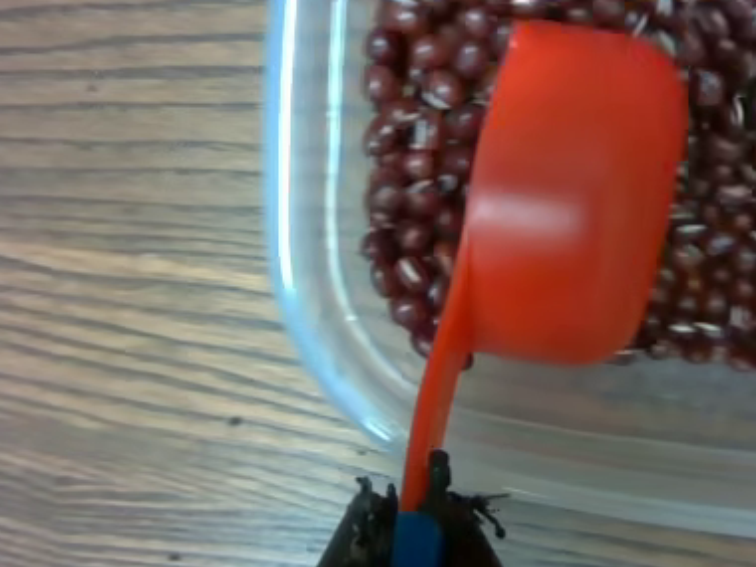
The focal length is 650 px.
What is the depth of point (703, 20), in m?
0.12
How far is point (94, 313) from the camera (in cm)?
18.9
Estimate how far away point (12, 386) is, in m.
0.20
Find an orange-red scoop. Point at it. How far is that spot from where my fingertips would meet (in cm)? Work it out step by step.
Where the fingertips would meet: at (427, 530), depth ≈ 9.5 cm
Orange-red scoop: at (581, 146), depth ≈ 9.6 cm
Ahead = object depth - fingertip depth = 9.6 - 9.5 = 0.1 cm
Right of the fingertips ≈ 2.3 cm
Down from the fingertips ≈ -5.7 cm
Total distance = sqrt(ahead^2 + right^2 + down^2) = sqrt(0.1^2 + 2.3^2 + (-5.7)^2) = 6.1 cm
